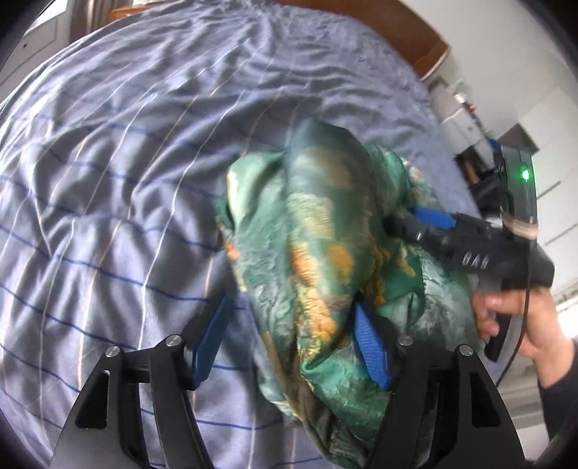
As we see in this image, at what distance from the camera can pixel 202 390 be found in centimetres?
13.0

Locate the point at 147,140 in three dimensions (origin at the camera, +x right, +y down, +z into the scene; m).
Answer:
(-0.141, -0.101, 0.179)

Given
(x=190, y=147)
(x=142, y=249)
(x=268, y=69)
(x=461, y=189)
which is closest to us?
(x=142, y=249)

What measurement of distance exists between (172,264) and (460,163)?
2488 millimetres

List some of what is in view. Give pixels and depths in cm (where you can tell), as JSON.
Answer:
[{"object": "green satin garment", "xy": [321, 252]}, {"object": "striped bed sheet", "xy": [119, 173], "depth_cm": 16.2}, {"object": "wooden headboard", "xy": [408, 32]}]

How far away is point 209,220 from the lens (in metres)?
0.191

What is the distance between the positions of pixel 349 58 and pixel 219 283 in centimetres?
119.7

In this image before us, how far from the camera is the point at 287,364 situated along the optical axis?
4.33 inches

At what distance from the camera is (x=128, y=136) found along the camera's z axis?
6.72 inches

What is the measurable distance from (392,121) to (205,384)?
72.9 centimetres

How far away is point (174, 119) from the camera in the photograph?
0.198 m

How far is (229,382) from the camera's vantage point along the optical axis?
0.455ft

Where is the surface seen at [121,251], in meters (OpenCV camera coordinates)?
(-0.133, 0.010, 0.144)

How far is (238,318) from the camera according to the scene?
0.548 ft

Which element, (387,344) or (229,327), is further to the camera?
(229,327)

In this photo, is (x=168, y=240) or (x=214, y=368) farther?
(x=168, y=240)

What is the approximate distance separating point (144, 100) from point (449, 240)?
34.1 centimetres

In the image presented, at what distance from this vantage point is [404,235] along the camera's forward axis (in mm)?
162
